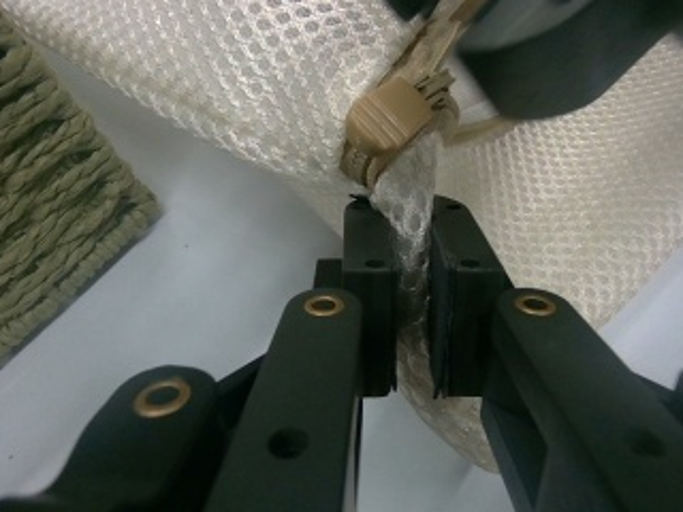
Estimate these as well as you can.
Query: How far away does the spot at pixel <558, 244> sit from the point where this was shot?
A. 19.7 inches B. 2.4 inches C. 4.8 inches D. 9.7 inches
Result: C
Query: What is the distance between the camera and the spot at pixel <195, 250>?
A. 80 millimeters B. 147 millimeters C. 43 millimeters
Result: B
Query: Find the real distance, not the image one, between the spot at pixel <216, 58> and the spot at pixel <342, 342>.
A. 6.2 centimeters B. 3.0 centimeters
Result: A
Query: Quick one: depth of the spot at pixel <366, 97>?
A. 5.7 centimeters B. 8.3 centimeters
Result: B
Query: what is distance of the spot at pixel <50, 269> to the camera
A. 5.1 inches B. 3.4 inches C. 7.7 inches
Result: A
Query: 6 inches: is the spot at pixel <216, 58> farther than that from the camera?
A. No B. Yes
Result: A
